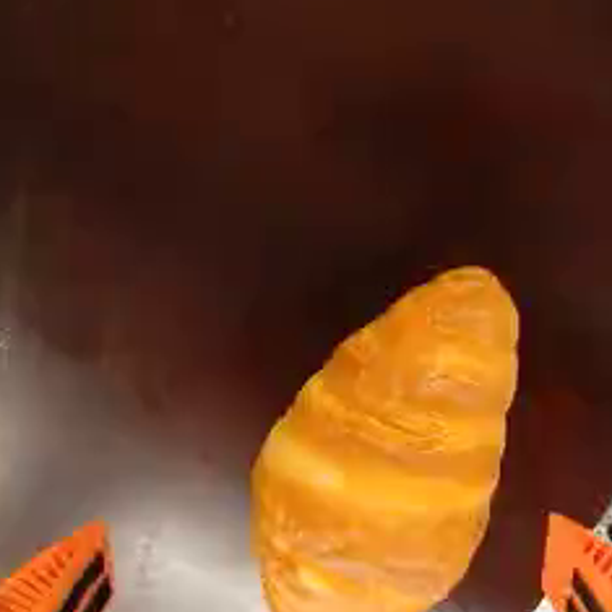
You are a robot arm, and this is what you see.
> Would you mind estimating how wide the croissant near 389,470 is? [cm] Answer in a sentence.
Measured across, the croissant near 389,470 comes to 6.5 cm.
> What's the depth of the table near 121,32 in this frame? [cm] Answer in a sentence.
In camera coordinates, the table near 121,32 has a depth of 16.7 cm.
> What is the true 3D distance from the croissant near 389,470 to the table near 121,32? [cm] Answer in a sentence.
distance from the croissant near 389,470 to the table near 121,32 is roughly 13.7 cm
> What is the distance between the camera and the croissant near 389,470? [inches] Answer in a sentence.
Relative to the camera, the croissant near 389,470 sits at a depth of 6.3 in.
